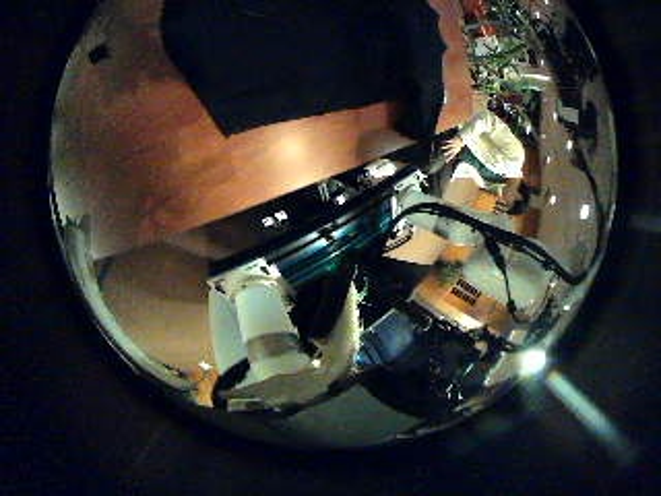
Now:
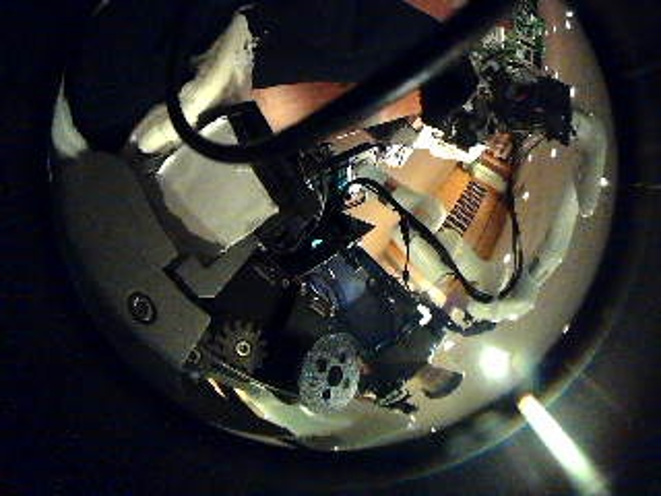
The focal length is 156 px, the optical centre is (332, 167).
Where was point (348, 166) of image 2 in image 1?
[392, 196]
